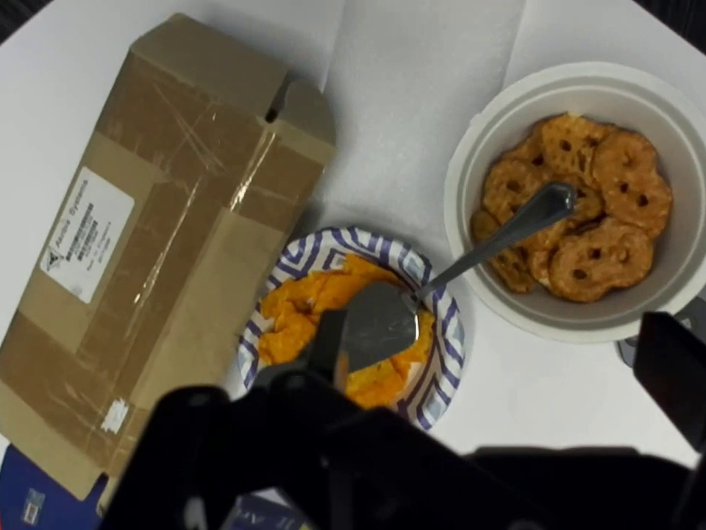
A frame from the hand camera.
So is the silver spatula located at <382, 327> further from the camera than 100 millimeters, would you say?
[a] Yes
[b] No
=> [a] Yes
So is the cardboard box located at <157, 244> further from the camera than 500 millimeters, would you say?
[a] Yes
[b] No
=> [b] No
So is the spot at pixel <511, 446> further from the camera than 700 millimeters, would you say?
[a] No
[b] Yes
=> [a] No
So is the spot at pixel <81, 494> further from the camera than 800 millimeters, would you say?
[a] No
[b] Yes
=> [a] No
So is the spot at pixel <599, 129> further from the camera than 440 millimeters, would you say?
[a] No
[b] Yes
=> [a] No
So is the spot at pixel <307, 381> further from the camera than 300 millimeters, would you say?
[a] Yes
[b] No
=> [b] No
